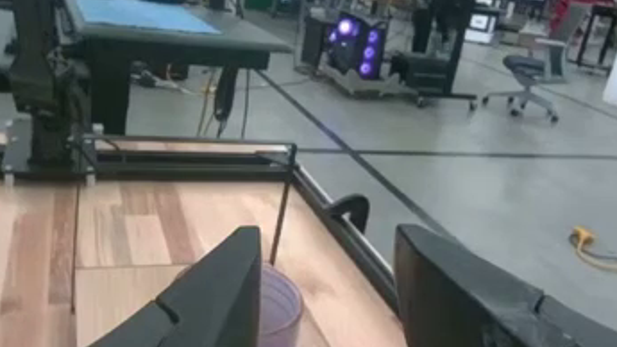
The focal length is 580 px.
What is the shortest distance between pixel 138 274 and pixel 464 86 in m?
4.941

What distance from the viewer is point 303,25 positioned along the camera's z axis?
16.941ft

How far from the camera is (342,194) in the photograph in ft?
9.695

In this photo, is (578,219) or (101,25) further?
(578,219)

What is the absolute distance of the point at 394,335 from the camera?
607 millimetres

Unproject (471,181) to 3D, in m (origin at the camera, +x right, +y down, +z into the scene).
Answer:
(0.933, 0.043, 3.419)

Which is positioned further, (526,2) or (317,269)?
(526,2)

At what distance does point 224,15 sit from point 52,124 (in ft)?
2.664

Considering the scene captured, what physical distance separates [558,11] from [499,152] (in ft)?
7.640

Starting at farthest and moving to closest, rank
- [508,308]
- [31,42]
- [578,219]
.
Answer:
[578,219], [31,42], [508,308]

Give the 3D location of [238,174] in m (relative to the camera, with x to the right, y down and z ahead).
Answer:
(-0.110, 0.001, 0.902)

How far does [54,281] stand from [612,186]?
381.5 cm

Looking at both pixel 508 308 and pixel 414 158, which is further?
pixel 414 158

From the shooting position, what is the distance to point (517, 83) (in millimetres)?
5580

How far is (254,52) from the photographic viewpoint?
122.1cm

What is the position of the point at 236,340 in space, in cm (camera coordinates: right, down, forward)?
(-1.0, 2.3, 7.9)

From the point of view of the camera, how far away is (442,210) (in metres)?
2.987

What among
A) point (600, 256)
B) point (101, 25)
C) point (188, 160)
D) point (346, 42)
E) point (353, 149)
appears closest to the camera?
point (188, 160)

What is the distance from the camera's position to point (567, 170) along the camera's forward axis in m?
3.877

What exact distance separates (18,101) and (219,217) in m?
0.301

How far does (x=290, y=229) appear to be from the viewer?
0.767 meters

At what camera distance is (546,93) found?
5634 mm

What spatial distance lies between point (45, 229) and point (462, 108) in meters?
4.540
